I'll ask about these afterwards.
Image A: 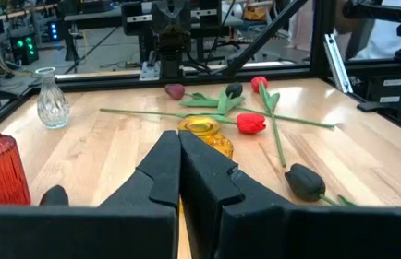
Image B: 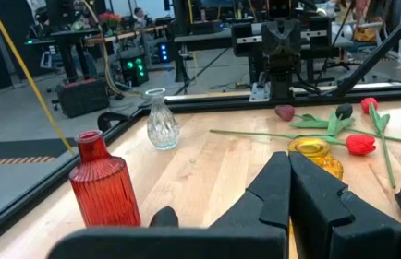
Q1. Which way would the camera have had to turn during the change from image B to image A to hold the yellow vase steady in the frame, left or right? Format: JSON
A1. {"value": "left"}

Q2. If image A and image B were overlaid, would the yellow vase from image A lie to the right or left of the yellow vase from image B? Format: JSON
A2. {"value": "left"}

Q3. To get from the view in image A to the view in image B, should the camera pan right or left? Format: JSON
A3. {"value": "left"}

